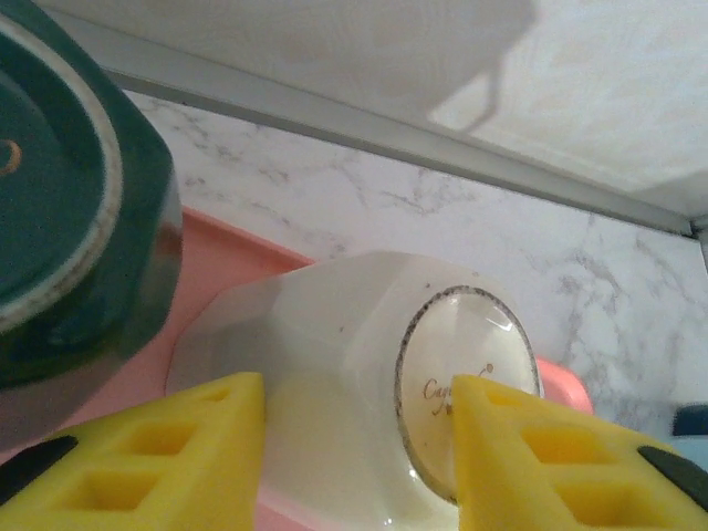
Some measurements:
Is the dark teal mug at (66, 199) farther from or closer to the camera than the white mug at (333, 365)? State which.
(A) farther (B) closer
(B)

What lateral direction should the gripper take to approach the dark teal mug at (66, 199)?
(A) left (B) right
(A)

To reach the white mug at (333, 365) in this image, which way should the dark teal mug at (66, 199) go vertically?
(A) down (B) up
(A)

Which direction, right or left, would a robot push the dark teal mug at (66, 199) to get it to the white mug at (333, 365)?
(A) left (B) right
(B)

